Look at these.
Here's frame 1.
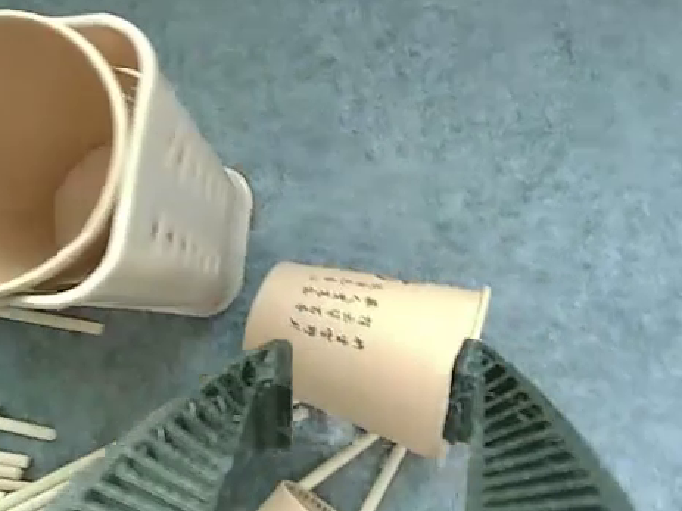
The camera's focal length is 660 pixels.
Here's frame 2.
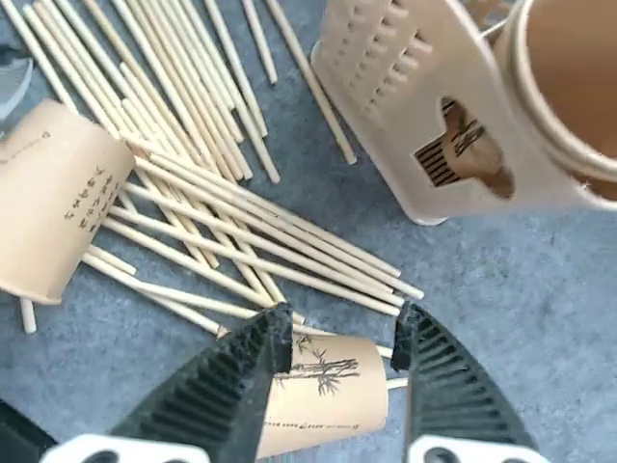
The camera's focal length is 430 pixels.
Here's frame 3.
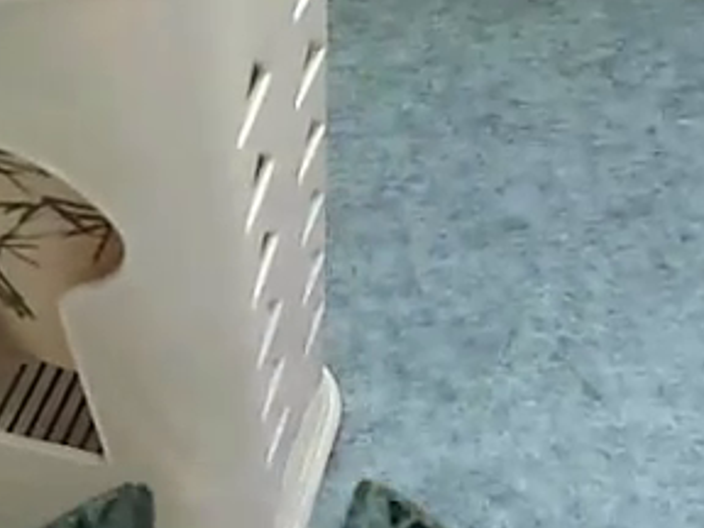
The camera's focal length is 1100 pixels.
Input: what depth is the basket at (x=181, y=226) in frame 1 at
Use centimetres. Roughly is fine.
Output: 21 centimeters
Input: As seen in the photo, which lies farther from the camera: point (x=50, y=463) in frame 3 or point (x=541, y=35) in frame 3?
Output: point (x=541, y=35) in frame 3
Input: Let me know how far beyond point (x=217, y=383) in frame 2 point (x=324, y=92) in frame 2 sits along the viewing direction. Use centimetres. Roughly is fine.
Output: 19 centimeters
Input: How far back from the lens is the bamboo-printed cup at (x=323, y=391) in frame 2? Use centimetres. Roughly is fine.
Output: 22 centimeters
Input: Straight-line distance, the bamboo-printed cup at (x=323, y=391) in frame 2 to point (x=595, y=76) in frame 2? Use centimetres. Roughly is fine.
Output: 18 centimeters
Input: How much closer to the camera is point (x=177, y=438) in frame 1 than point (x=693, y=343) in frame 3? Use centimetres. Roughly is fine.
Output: 18 centimeters
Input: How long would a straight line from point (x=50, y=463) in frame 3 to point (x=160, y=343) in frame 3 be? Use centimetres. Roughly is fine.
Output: 5 centimeters
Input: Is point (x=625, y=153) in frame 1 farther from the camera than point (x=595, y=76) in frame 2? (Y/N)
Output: Y
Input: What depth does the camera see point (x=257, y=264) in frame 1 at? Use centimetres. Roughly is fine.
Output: 31 centimeters
